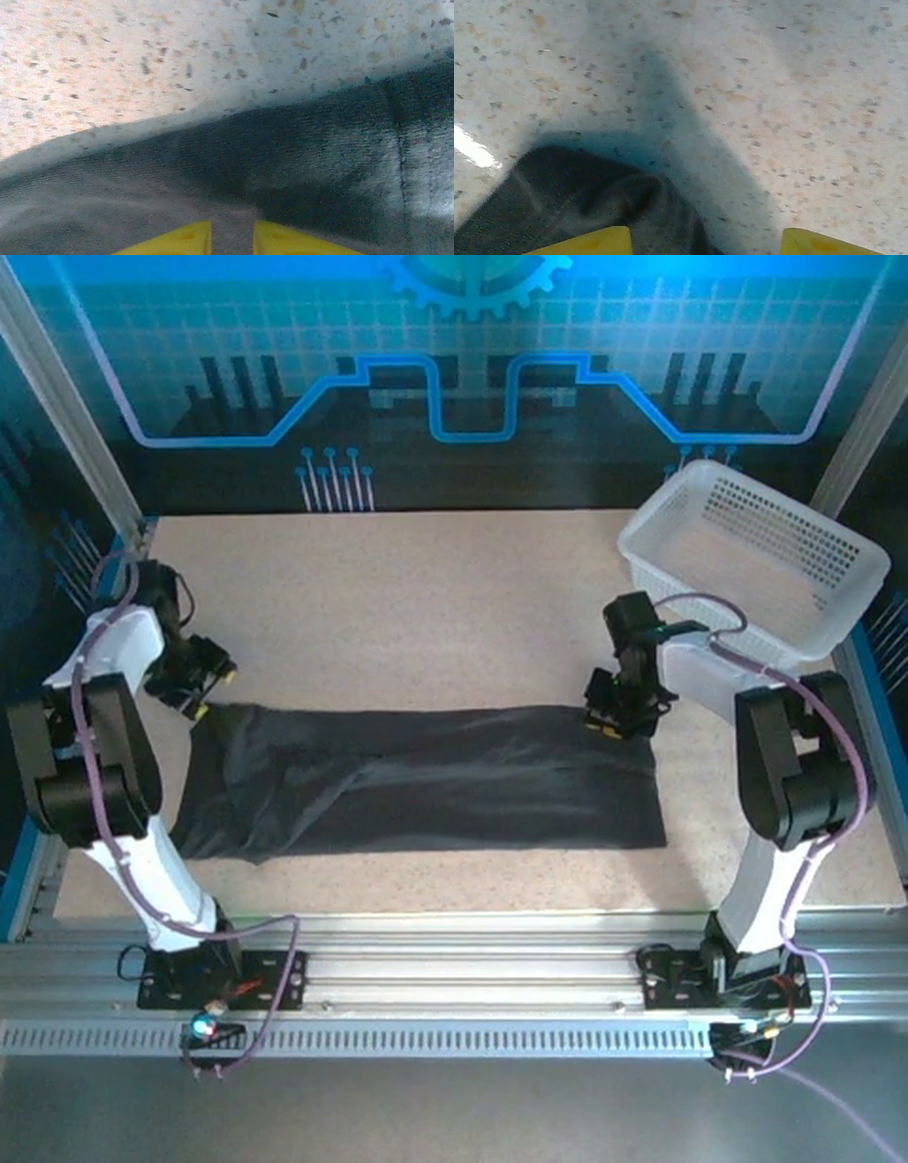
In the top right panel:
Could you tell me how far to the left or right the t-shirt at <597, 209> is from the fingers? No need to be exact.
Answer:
Seen from the wrist camera, the t-shirt at <597, 209> is offset from the fingertips by 0.04 meters left.
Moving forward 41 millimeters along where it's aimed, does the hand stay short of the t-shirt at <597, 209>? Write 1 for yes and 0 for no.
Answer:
0
